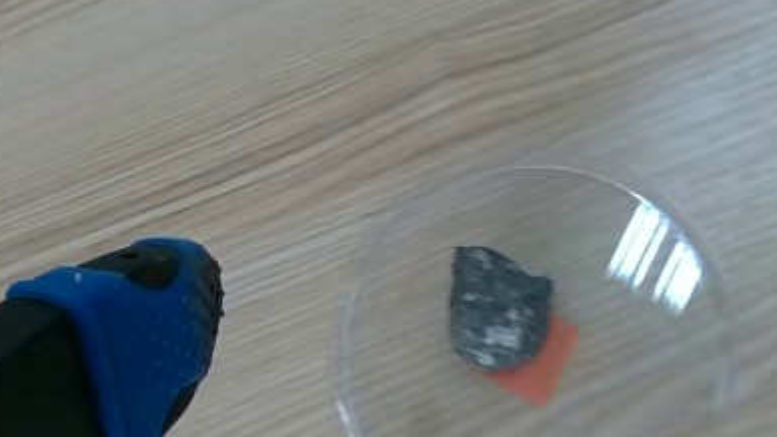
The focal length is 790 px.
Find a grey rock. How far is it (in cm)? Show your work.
Position in the image: (501, 301)
Opposite edges: (496, 370), (504, 254)
Apparent size = √((504 − 496)² + (370 − 254)²) = 116 px
Actual size ≈ 2.6 cm
Depth = focal length × actual size ÷ apparent size = 790 × 2.6 ÷ 116 = 17.7 cm
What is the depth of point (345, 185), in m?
0.213
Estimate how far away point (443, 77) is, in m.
0.218
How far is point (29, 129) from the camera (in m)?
0.237
